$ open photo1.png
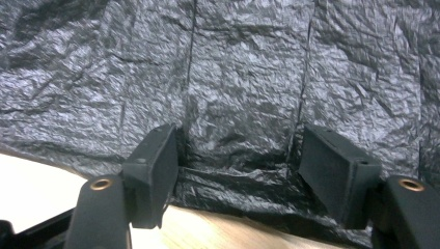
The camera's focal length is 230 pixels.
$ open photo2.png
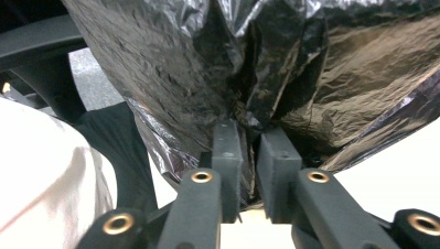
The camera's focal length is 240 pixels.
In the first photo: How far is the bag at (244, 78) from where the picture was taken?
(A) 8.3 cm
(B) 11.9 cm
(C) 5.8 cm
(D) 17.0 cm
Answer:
(B) 11.9 cm
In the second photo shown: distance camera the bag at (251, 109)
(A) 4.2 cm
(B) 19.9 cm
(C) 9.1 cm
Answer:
(C) 9.1 cm
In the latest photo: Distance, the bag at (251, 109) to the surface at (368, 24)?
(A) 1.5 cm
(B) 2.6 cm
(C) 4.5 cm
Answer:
(C) 4.5 cm
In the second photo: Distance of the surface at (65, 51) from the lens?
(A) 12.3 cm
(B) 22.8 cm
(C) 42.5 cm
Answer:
(C) 42.5 cm
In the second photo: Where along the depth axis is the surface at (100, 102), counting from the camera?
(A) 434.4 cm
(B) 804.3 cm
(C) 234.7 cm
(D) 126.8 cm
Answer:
(D) 126.8 cm
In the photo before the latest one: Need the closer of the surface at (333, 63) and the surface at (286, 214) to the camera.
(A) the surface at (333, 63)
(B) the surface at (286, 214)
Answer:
(B) the surface at (286, 214)
